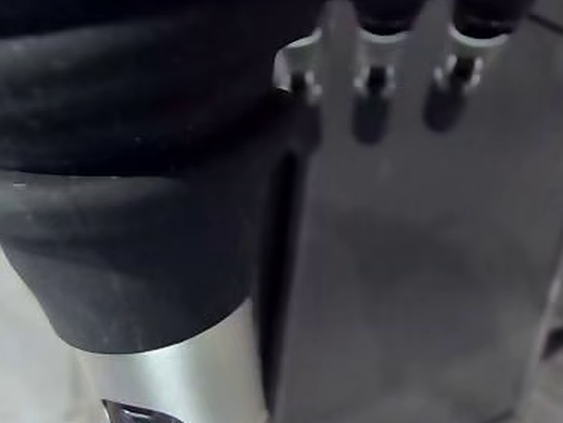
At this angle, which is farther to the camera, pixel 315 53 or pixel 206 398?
pixel 315 53

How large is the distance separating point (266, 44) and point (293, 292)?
0.799 feet

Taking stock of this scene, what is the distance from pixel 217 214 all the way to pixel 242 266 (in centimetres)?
1.3

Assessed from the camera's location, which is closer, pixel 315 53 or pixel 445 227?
pixel 315 53

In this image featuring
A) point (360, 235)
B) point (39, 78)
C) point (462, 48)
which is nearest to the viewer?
point (39, 78)

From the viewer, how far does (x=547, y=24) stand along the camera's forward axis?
1.220ft

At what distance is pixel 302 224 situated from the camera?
279 mm

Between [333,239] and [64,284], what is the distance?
0.238 metres

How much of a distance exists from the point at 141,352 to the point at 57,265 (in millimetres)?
18

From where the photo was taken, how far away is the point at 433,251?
1.158 feet

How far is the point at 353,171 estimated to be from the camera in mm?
288

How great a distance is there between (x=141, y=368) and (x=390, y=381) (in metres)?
0.340

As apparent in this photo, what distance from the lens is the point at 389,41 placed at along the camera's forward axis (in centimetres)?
14.3

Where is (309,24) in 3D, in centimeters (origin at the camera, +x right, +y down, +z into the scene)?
(0.4, -2.8, 6.7)

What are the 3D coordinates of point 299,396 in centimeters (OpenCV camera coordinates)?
(1.4, 13.1, 32.1)

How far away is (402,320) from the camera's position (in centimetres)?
35.8

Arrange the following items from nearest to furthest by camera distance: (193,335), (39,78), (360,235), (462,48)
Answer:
(39,78), (193,335), (462,48), (360,235)

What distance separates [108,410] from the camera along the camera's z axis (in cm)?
8.2

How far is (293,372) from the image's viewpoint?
31.1 cm

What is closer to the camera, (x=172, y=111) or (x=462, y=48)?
(x=172, y=111)

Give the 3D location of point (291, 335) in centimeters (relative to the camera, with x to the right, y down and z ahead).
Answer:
(0.8, 8.2, 30.1)

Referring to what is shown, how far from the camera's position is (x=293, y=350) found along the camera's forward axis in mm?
306
